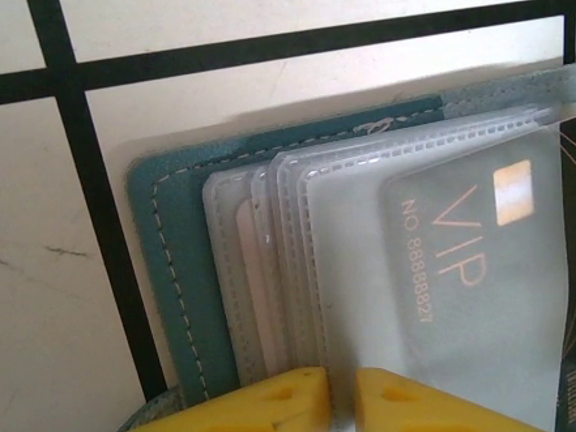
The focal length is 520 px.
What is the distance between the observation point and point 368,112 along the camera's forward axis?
0.092 meters

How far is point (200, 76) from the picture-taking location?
0.081m

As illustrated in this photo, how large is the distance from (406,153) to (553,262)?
4.3 cm

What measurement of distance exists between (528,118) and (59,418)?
0.317 ft

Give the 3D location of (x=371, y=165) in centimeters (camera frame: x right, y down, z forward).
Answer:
(1.4, -0.8, 8.3)

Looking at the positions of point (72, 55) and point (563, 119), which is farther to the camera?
point (563, 119)

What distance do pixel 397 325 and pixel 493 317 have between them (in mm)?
22

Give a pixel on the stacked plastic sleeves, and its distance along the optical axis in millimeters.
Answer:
(338, 279), 87 millimeters

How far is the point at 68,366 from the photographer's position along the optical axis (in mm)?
85

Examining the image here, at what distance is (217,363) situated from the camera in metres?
0.091

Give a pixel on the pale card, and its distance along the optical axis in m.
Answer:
(256, 293), 0.086 m

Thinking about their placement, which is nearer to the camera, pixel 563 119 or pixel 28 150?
pixel 28 150

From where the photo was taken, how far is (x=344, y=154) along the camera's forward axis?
0.082m

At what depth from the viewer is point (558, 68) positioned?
100mm

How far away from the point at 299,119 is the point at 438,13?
0.111ft

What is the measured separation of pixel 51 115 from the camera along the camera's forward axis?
0.075 meters

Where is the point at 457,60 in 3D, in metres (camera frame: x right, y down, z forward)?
(0.033, -0.030, 0.097)

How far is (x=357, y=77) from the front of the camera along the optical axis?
0.297 ft
